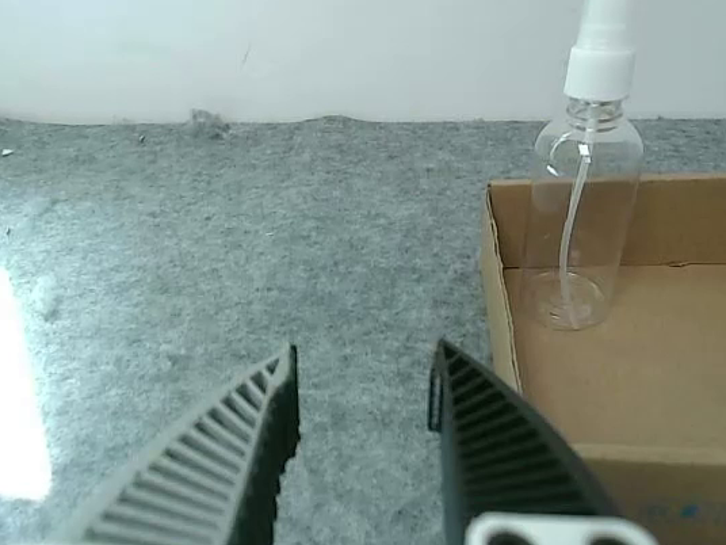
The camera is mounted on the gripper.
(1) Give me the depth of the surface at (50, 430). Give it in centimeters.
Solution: ~29.5 centimeters
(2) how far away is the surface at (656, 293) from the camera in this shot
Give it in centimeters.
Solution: ~33.9 centimeters
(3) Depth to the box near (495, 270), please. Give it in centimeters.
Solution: ~29.5 centimeters
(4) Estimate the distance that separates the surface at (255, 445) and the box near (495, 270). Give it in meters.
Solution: ~0.217 meters
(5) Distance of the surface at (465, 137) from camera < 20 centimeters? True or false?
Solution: false
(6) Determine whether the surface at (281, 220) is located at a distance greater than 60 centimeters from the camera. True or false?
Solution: false
